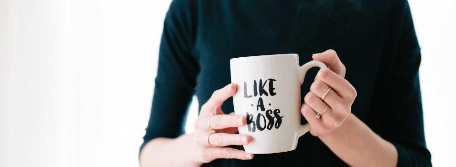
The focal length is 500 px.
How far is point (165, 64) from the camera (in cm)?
84.0
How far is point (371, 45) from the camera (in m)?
0.801
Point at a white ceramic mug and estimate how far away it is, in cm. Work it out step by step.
Position in the image: (270, 99)
Opposite edges: (269, 55), (273, 152)
Apparent span = √((273 − 269)² + (152 − 55)²) = 97 px
Real span ≈ 12.0 cm
Distance from the camera = focal length × real span ÷ apparent span = 500 × 12.0 ÷ 97 = 61.9 cm
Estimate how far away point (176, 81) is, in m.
0.836
